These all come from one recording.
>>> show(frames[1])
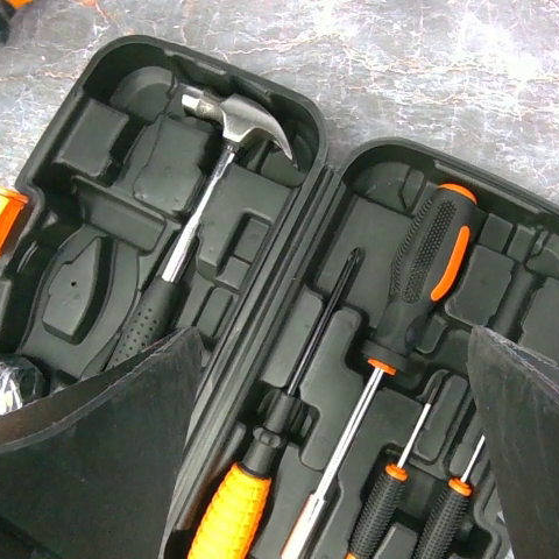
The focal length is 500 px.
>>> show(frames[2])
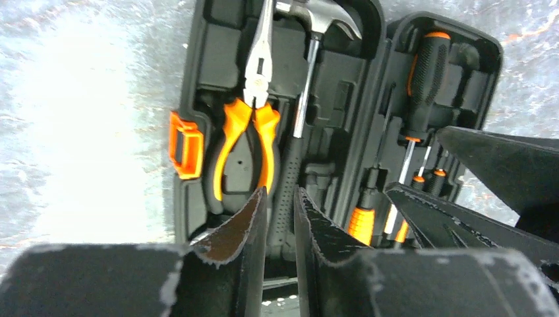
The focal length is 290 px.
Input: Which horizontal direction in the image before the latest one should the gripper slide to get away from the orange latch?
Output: right
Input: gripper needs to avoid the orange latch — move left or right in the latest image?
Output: right
